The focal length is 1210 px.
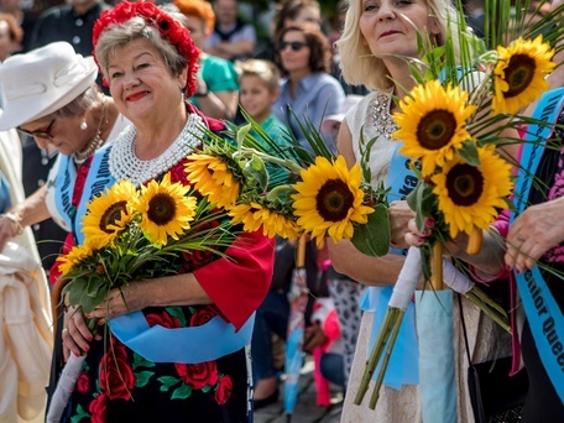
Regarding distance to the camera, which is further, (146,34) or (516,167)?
(146,34)

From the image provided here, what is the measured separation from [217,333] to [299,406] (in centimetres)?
368

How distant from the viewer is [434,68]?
2.76m

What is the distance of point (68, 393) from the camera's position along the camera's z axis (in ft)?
12.5

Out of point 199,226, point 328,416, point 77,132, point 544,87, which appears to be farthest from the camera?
point 328,416

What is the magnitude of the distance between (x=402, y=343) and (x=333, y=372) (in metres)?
3.30

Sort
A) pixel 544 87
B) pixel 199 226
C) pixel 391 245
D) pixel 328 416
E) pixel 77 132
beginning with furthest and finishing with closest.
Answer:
pixel 328 416
pixel 77 132
pixel 199 226
pixel 391 245
pixel 544 87

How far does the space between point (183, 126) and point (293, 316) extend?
10.8 ft

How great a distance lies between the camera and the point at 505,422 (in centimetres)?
341

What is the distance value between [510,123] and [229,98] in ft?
17.0

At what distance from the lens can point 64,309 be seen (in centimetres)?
396

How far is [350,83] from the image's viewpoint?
4.02 meters

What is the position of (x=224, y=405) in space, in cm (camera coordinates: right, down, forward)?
(-17, 59, 369)

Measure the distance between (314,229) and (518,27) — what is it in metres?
0.66

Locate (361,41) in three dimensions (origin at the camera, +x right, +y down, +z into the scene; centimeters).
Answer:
(25, -54, 386)

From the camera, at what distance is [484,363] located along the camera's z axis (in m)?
3.34

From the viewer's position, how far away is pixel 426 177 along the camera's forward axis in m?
2.60

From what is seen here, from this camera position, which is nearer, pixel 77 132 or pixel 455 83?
pixel 455 83

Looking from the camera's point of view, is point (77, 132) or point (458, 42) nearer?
point (458, 42)

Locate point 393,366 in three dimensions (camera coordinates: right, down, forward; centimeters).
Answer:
(34, 47, 368)

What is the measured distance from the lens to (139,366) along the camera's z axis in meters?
3.66

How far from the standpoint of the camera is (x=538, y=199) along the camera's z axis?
284 cm

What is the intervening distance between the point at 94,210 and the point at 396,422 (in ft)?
3.65
